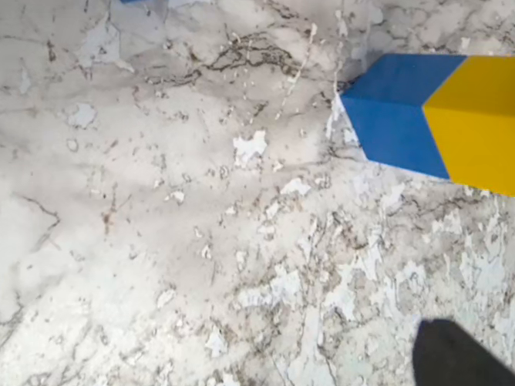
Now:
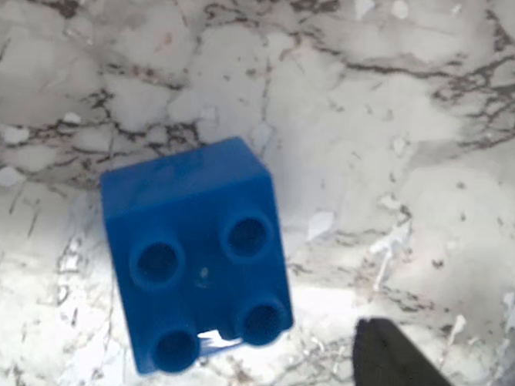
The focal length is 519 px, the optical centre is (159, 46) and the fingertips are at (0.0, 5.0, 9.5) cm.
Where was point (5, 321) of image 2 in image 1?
[41, 5]
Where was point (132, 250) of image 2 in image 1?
out of view
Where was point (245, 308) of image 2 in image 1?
out of view
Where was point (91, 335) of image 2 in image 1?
[97, 20]
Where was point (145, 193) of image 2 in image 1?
out of view
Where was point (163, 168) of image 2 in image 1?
out of view
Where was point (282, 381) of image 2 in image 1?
[218, 63]
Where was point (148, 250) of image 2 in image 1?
out of view
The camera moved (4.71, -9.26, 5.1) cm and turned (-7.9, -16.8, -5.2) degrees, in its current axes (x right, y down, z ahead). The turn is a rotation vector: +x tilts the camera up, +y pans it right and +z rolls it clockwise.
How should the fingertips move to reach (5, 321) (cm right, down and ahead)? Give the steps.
In image 1: (41, 5)
Lens distortion: small
With the camera's turn undone = (41, 5) rotated by (7.9, 16.8, 5.2) degrees = (202, -71)
Disparity in y = -71 - 321 = -392 px
Pixels from centre = -71 - 46 = -117 px
Depth = (focal length * move down - pixels from centre * move ahead) / disparity = (519 * (-9.26) - (-117) * 5.1) / (-392) = (-4805.94 - (-596.7)) / (-392) = -4209.24 / (-392) = 10.7 cm
Right of the camera ≈ -3.2 cm
Down from the camera ≈ 5.3 cm
From the fingertips = (right, down, depth) - fingertips = (-3.2, 5.3, 10.7) - (0.0, 5.0, 9.5) = (-3.2, 0.3, 1.2) cm
Between the fingers? maybe
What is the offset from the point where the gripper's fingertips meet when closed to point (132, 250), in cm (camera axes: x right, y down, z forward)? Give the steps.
In image 1: out of view, so can't triangulate
Depth by eye ≈ 9.0 cm
Right of the camera ≈ -0.5 cm
Down from the camera ≈ 3.3 cm
From the fingertips = (right, down, depth) - fingertips = (-0.5, 3.3, 9.0) - (0.0, 5.0, 9.5) = (-0.5, -1.7, -0.5) cm
Between the fingers? maybe
